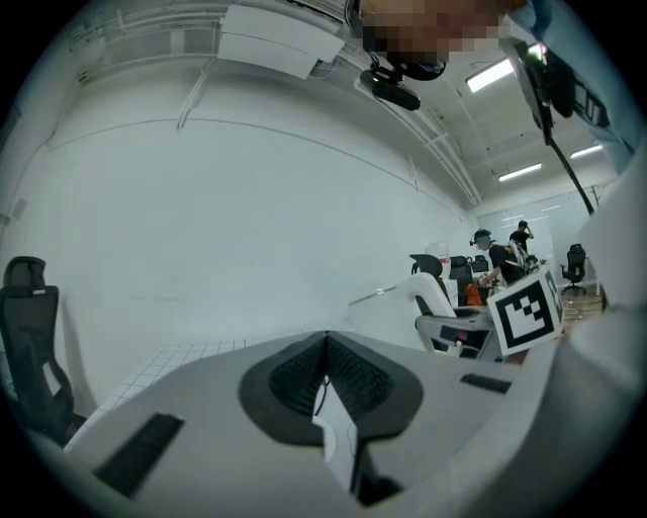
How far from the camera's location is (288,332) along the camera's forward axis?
76.1 cm

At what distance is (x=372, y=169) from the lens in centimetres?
124.5

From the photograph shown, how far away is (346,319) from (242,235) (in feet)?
2.637

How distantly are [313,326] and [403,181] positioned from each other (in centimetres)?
169.5

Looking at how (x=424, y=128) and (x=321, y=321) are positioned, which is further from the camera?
(x=424, y=128)

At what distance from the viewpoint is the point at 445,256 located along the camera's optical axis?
1446mm

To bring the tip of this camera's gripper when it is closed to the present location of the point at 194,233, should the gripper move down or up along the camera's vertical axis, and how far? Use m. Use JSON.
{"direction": "up", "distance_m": 0.170}

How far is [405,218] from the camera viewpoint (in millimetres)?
1422

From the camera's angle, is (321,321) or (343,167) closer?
(321,321)

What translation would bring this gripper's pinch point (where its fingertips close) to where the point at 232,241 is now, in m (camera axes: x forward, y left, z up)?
(0.580, 0.476, 0.133)

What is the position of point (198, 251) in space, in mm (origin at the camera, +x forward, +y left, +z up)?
(606, 608, 28)

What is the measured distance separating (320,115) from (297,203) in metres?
0.939

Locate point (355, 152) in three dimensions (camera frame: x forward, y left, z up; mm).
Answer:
(1169, -257, 918)

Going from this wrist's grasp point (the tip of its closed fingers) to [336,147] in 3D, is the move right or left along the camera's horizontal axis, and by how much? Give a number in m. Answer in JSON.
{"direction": "right", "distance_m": 0.074}

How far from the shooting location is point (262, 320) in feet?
2.348

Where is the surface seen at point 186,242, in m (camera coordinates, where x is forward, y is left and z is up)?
(0.579, 0.667, 0.071)

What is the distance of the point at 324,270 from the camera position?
0.920m

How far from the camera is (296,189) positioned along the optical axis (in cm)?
88.7

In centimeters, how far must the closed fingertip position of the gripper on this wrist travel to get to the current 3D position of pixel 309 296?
77.3

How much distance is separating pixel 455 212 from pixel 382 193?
223.8 cm

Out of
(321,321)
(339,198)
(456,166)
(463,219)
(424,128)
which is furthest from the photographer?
(463,219)

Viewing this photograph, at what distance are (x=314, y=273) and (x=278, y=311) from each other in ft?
0.961

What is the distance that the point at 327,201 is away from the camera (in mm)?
980

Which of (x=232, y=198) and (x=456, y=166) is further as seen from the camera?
(x=456, y=166)

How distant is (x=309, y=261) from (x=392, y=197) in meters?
1.057

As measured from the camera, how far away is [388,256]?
1222 mm

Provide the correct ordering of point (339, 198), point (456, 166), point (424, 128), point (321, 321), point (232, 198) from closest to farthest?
point (232, 198) → point (321, 321) → point (339, 198) → point (424, 128) → point (456, 166)
